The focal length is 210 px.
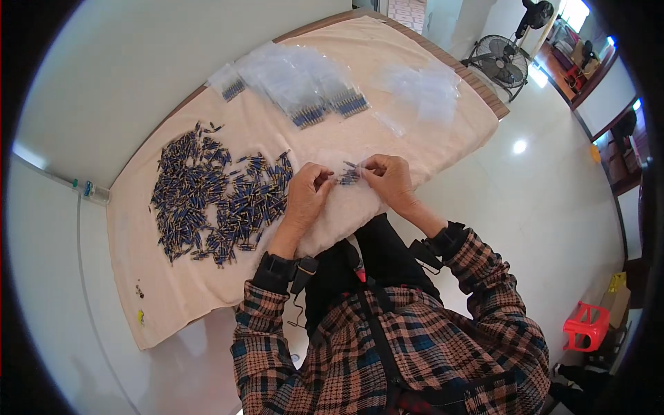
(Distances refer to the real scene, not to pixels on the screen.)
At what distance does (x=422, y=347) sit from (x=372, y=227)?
493 mm

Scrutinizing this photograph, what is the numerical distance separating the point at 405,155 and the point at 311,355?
0.417 metres

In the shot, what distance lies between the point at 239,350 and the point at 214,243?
0.779 ft

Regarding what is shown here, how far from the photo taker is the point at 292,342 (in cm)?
111.7

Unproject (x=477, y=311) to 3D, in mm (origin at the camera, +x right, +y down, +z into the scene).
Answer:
(229, 157, 250)

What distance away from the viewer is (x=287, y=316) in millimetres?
1338

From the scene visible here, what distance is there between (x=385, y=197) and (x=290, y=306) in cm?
133.5

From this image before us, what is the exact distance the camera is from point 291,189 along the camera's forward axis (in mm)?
355

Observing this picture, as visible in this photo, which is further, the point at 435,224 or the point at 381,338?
the point at 435,224

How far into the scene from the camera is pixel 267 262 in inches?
13.07

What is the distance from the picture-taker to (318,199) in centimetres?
35.8

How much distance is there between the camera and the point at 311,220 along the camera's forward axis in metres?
0.356

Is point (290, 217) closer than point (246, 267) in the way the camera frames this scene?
Yes

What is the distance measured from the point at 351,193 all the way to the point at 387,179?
0.077m

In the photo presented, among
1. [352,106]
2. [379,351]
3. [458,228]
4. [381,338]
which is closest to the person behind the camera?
[379,351]

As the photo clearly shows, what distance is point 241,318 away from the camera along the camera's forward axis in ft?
0.985

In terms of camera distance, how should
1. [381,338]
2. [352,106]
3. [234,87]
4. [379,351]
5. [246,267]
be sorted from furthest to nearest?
[234,87]
[352,106]
[246,267]
[381,338]
[379,351]

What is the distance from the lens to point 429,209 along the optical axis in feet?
3.689

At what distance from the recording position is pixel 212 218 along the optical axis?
425 millimetres

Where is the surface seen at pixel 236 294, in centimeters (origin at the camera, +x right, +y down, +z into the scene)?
(-19.8, 17.1, 38.6)

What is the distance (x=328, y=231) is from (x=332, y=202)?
5.5cm

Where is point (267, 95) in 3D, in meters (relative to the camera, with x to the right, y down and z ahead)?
(-0.159, -0.286, 0.452)

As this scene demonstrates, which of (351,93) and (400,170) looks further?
(351,93)
